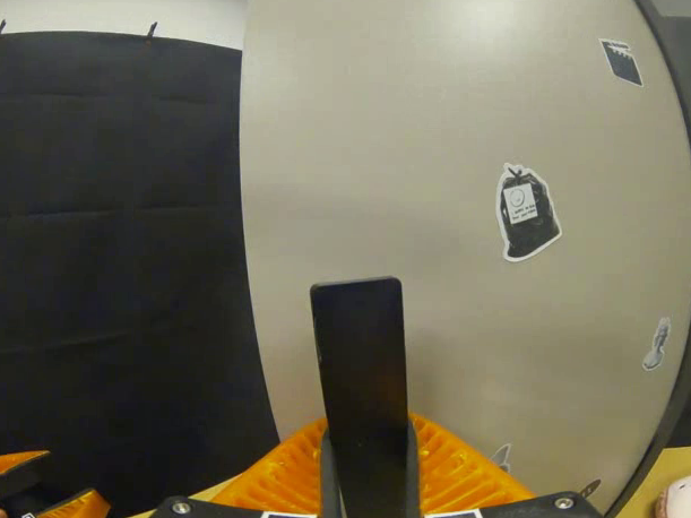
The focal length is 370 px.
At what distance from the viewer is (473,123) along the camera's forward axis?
14.3 cm

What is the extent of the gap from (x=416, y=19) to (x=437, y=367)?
0.190m

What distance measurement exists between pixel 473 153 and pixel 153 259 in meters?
0.711

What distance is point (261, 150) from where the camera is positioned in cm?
14.4

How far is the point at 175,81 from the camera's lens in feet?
2.245

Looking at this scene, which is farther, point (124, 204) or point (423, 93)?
point (124, 204)

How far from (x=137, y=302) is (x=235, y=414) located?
1.284 feet

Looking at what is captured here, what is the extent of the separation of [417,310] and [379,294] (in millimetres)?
43

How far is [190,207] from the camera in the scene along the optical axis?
2.410 ft

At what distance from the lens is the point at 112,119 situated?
600mm

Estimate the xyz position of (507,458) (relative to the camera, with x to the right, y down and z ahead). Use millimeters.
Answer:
(85, 124, 153)

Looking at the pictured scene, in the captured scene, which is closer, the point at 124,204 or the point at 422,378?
the point at 422,378

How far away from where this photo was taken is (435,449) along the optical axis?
4.22 inches

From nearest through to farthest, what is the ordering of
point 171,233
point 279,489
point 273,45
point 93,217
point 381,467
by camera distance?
point 279,489, point 381,467, point 273,45, point 93,217, point 171,233

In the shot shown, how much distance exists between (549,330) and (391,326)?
0.087 m

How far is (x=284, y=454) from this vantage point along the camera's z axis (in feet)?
0.349

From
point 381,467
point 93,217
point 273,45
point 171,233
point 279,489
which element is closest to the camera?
point 279,489

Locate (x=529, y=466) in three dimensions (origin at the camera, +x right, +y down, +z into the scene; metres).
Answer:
(0.101, 0.134, 0.152)

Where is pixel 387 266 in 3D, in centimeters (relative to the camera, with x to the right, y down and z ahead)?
(1.7, 0.3, 14.8)

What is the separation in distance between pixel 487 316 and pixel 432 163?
0.261ft

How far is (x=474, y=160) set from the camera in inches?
5.70

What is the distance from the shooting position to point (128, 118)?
0.623 meters

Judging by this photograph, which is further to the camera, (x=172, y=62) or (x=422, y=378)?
(x=172, y=62)
